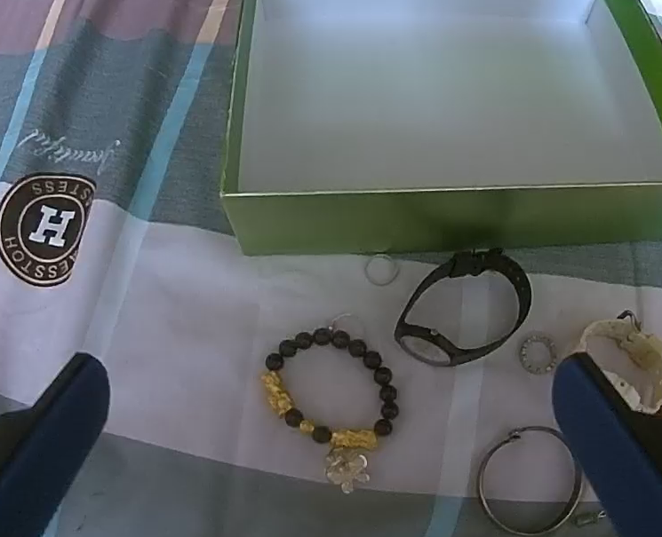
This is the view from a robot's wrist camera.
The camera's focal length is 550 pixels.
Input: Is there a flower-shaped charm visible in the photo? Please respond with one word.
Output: Yes
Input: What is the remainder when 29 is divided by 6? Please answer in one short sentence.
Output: The remainder is 5.
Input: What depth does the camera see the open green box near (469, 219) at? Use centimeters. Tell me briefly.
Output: About 27.4 centimetres.
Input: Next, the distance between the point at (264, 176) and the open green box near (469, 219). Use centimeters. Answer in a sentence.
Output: It's about 13.0 centimetres.
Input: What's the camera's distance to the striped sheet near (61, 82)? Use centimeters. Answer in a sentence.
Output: Its depth is about 34.6 centimetres.
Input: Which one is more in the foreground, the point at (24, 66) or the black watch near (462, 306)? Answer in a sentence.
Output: I'd say the black watch near (462, 306).
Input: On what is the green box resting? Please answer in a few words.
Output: On the striped fabric
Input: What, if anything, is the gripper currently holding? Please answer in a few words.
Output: Nothing
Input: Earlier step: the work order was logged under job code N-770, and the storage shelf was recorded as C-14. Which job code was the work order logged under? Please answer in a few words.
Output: Job code N-770
